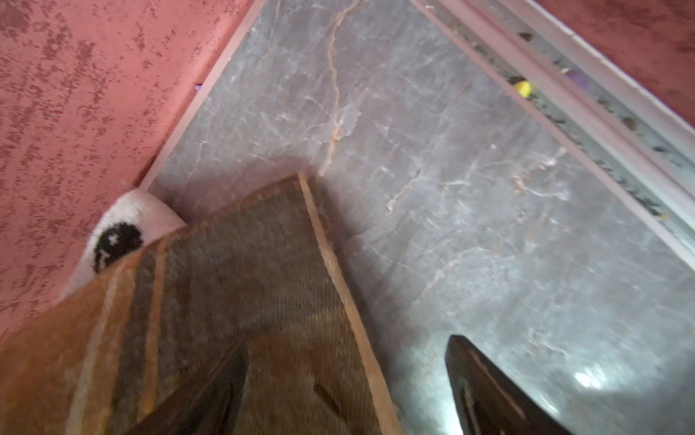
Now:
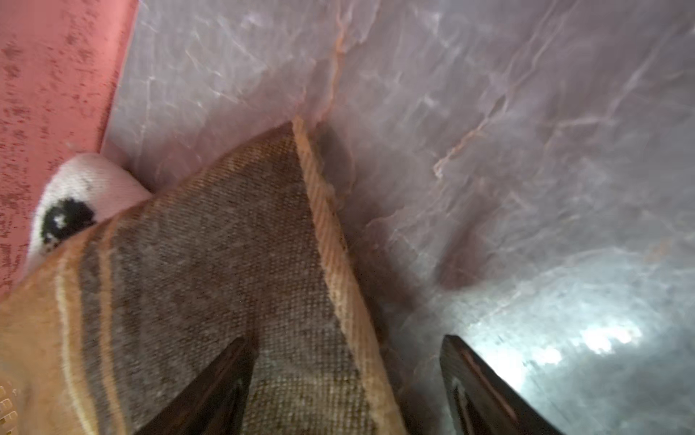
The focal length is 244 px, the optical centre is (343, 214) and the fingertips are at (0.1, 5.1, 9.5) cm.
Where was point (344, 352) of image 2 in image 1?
[334, 293]
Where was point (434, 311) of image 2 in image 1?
[391, 295]
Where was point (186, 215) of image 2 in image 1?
[227, 228]
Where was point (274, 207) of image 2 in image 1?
[288, 220]
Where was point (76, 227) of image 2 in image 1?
[126, 244]
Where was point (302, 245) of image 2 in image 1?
[306, 239]
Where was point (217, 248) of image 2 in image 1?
[249, 247]
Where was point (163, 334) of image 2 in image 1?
[209, 301]
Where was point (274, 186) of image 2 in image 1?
[288, 208]
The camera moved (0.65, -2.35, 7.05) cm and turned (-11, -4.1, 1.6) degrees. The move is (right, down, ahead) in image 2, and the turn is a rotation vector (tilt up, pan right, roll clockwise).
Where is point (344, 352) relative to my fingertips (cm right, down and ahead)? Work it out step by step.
Match in image 1: (334, 293)
Lens distortion: small
Without the rotation = (334, 293) rotated by (11, 4.1, -1.6) degrees = (353, 244)
Disparity in y = 244 - 352 = -108 px
Pixels from centre = 244 - 214 = 30 px
Depth = (focal length · move down - pixels from centre · move ahead) / disparity = (244 · (-2.35) - 30 · 7.05) / (-108) = (-573.4 - 211.5) / (-108) = -784.9 / (-108) = 7.3 cm
Right of the camera ≈ 0.0 cm
Down from the camera ≈ 3.8 cm
Offset = (right, down, depth) - fingertips = (0.0, 3.8, 7.3) - (0.1, 5.1, 9.5) = (-0.1, -1.3, -2.2) cm
Between the fingers? no
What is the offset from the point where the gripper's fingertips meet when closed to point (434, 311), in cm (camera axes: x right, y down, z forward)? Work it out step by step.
Match in image 1: (391, 295)
Lens distortion: small
Without the rotation = (391, 295) rotated by (11, 4.1, -1.6) degrees = (409, 245)
Disparity in y = 245 - 311 = -66 px
Pixels from centre = 245 - 214 = 31 px
Depth = (focal length · move down - pixels from centre · move ahead) / disparity = (244 · (-2.35) - 31 · 7.05) / (-66) = (-573.4 - 218.55) / (-66) = -791.95 / (-66) = 12.0 cm
Right of the camera ≈ 4.5 cm
Down from the camera ≈ 4.4 cm
Offset = (right, down, depth) - fingertips = (4.5, 4.4, 12.0) - (0.1, 5.1, 9.5) = (4.4, -0.7, 2.5) cm
Between the fingers? no
